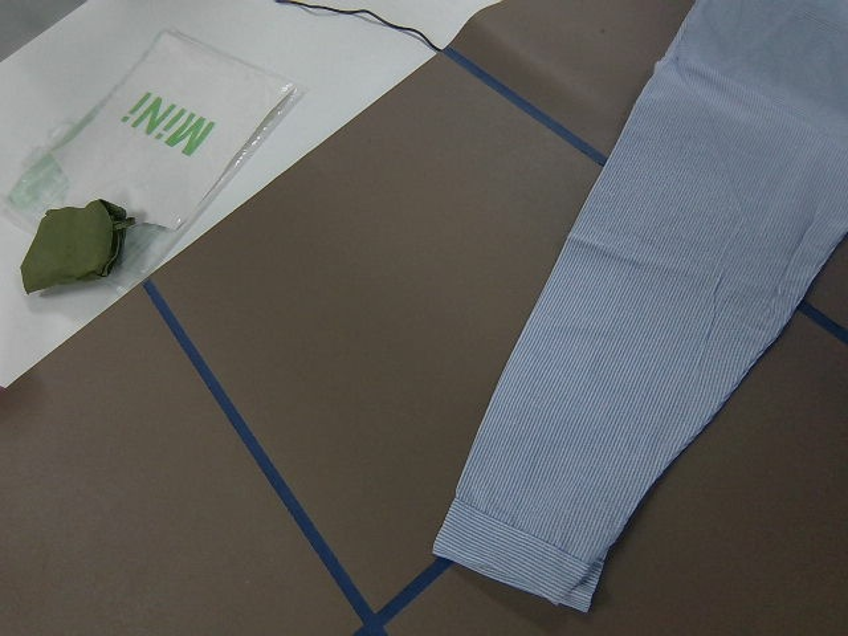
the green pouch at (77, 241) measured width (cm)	12.7
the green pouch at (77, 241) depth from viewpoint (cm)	75.1
